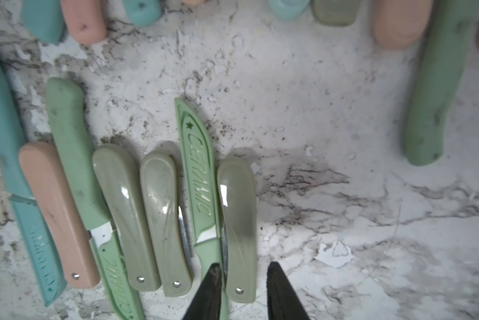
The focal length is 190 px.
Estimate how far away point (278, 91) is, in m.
0.108
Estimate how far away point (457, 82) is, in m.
0.095
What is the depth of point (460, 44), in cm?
9.1
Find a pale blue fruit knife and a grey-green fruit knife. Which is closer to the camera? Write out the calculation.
Pale blue fruit knife: at (46, 264), depth ≈ 13.5 cm
Grey-green fruit knife: at (196, 142), depth ≈ 11.1 cm
Depths: 11.1 < 13.5
Closer to the camera: grey-green fruit knife
